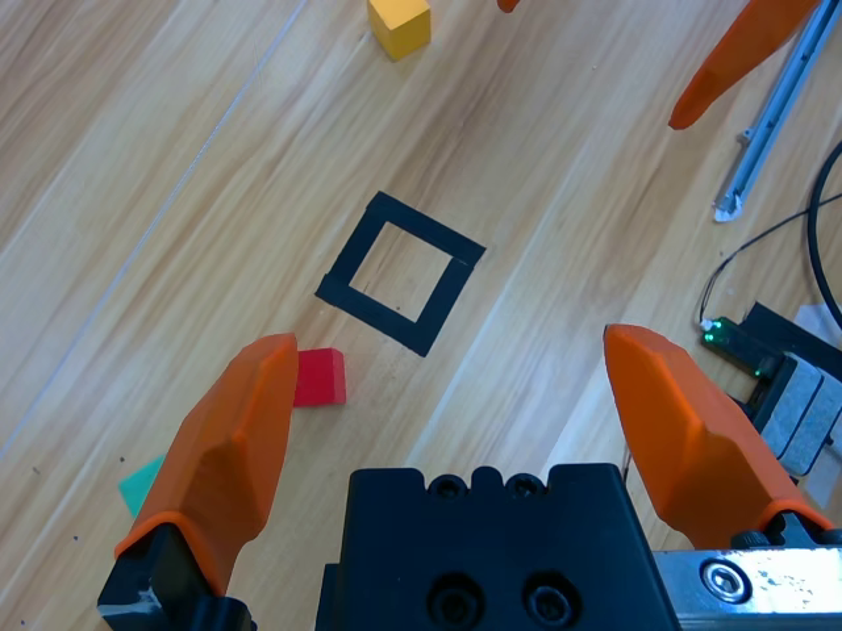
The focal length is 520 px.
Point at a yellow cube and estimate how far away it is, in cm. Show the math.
Position in the image: (401, 25)
Opposite edges: (372, 30), (430, 30)
Size in the image = 430 − 372 = 58 px
True size ≈ 4.9 cm
Depth = focal length × true size ÷ size in the image = 520 × 4.9 ÷ 58 = 43.9 cm
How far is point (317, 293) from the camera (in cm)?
42.1
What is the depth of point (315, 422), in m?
0.40
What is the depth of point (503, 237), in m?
0.42
